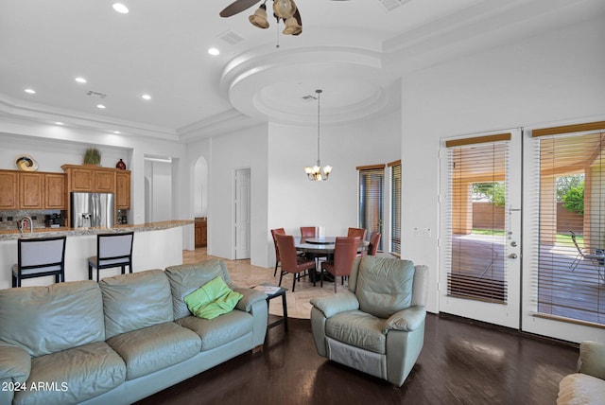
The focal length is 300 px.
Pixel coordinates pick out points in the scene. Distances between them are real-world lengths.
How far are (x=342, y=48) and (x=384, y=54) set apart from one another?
56 cm

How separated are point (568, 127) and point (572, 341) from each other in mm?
2205

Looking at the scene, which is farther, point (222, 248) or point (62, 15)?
point (222, 248)

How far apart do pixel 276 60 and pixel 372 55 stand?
1.26 metres

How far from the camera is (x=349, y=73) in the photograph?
4184mm

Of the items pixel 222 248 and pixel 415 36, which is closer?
pixel 415 36

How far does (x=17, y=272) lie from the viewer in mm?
3553

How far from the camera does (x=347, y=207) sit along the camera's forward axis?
695cm

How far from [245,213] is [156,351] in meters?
5.67

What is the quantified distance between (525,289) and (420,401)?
204 cm

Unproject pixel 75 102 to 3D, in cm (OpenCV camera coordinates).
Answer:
(-458, -201, 610)

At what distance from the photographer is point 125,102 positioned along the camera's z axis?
6133 mm

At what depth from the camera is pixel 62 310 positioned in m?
2.26

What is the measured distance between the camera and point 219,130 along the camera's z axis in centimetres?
750

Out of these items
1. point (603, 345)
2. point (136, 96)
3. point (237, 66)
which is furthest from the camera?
point (136, 96)

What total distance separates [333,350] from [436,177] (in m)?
2.54

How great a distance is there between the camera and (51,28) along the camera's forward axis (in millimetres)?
3551

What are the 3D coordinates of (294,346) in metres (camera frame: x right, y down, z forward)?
(-0.08, 1.50, 3.15)

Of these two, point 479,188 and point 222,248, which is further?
point 222,248

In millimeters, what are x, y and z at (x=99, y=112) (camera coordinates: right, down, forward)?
(-4519, -2012, 6750)

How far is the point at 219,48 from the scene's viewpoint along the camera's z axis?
13.3 feet

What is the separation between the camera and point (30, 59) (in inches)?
168

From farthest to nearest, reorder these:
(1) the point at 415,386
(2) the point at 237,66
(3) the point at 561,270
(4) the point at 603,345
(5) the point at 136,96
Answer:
(5) the point at 136,96
(2) the point at 237,66
(3) the point at 561,270
(1) the point at 415,386
(4) the point at 603,345
